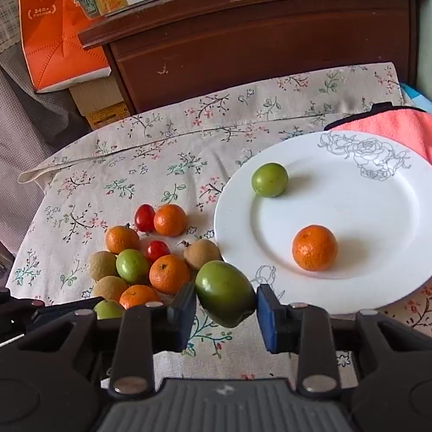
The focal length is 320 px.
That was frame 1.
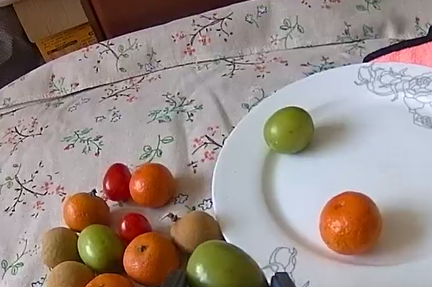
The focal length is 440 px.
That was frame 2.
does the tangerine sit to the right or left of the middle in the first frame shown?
Right

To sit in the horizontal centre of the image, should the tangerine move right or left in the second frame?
Left

